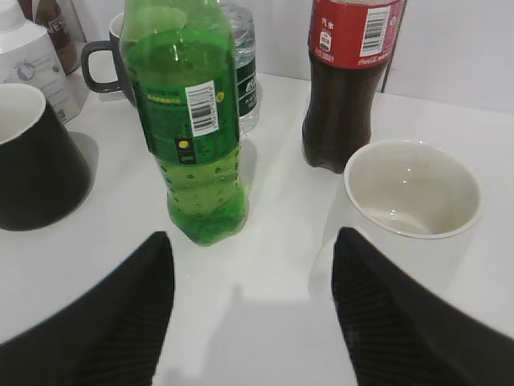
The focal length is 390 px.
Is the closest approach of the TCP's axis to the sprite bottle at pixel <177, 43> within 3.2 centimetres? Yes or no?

No

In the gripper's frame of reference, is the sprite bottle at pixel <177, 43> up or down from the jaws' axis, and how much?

Up: 5.3 centimetres

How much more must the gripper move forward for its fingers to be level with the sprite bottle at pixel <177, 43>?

10.2 centimetres

